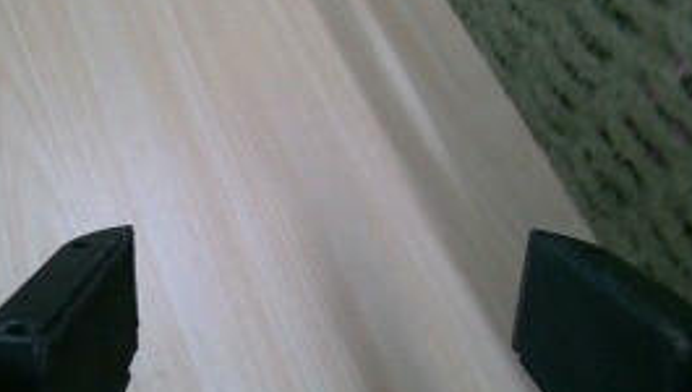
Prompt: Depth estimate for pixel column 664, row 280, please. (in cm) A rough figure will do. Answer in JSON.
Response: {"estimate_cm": 16}

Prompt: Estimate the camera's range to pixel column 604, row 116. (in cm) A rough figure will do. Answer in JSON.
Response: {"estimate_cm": 16}

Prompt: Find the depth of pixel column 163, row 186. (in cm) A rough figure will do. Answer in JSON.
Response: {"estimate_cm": 20}

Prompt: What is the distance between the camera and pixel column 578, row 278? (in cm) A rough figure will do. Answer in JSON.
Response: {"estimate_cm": 9}

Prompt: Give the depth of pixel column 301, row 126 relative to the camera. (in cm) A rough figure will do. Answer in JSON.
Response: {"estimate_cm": 21}

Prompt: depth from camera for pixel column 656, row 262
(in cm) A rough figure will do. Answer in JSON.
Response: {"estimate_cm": 16}

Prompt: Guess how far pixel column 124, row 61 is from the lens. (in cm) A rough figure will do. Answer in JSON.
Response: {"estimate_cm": 22}

